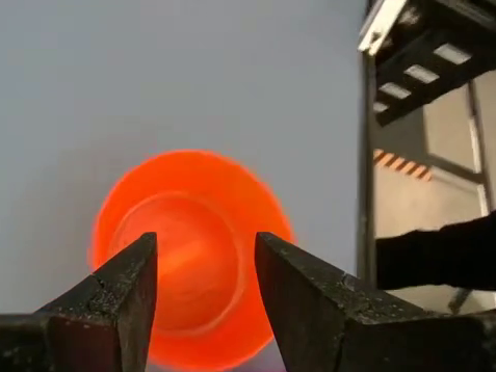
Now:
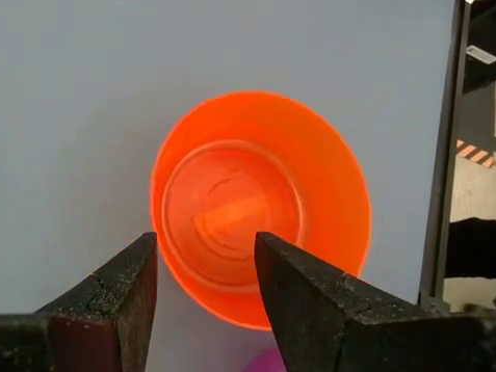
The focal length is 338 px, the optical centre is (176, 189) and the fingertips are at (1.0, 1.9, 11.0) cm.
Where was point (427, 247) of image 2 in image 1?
[359, 273]
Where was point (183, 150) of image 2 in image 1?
[126, 203]
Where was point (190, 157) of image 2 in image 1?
[134, 208]
